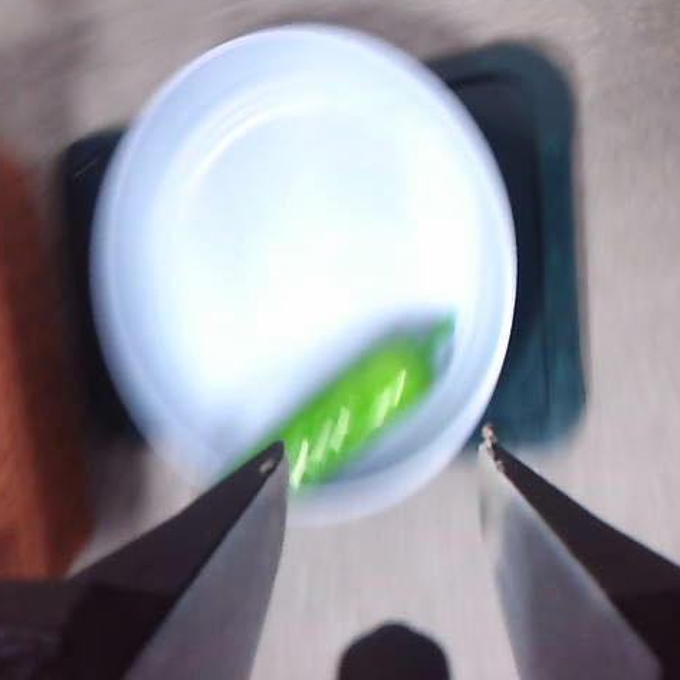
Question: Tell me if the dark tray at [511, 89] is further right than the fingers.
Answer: yes

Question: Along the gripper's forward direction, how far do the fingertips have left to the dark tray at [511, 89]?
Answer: 142 millimeters

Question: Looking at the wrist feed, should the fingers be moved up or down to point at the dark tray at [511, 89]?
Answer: up

